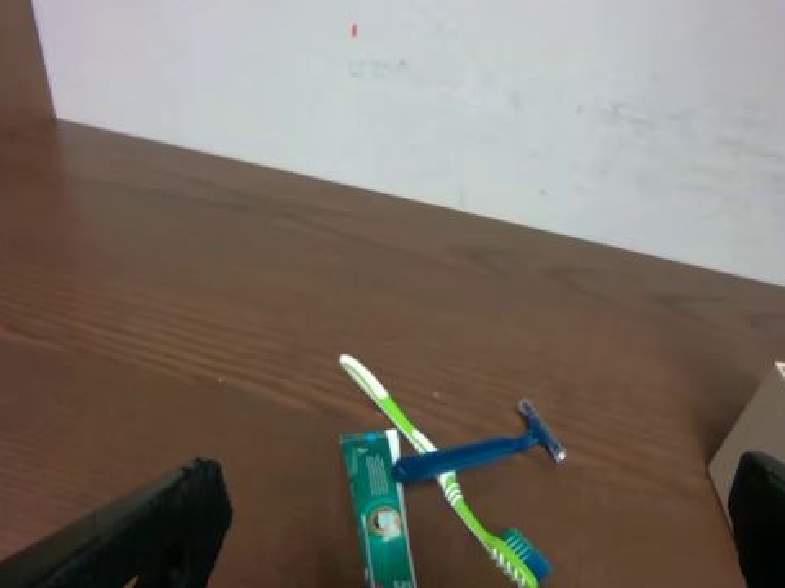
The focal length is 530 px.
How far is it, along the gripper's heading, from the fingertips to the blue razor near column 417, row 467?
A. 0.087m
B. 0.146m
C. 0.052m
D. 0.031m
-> B
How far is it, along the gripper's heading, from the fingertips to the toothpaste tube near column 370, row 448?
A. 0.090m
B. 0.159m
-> B
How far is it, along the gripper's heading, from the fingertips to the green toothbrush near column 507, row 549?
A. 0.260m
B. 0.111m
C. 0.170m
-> B
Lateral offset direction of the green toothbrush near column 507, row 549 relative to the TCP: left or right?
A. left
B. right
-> B
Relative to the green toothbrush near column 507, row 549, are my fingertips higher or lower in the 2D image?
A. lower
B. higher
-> B
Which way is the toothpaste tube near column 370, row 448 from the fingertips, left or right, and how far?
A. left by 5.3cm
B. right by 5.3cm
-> A
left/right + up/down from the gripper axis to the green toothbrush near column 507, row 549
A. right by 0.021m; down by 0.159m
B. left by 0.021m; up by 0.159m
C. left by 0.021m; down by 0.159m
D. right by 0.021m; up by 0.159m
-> A
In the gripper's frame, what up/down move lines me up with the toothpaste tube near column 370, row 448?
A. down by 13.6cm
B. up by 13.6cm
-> A
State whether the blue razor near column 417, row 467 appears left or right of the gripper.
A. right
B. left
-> B
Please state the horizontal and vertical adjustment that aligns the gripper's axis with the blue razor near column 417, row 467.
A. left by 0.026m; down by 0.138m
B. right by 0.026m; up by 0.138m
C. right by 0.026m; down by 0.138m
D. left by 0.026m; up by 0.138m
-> A
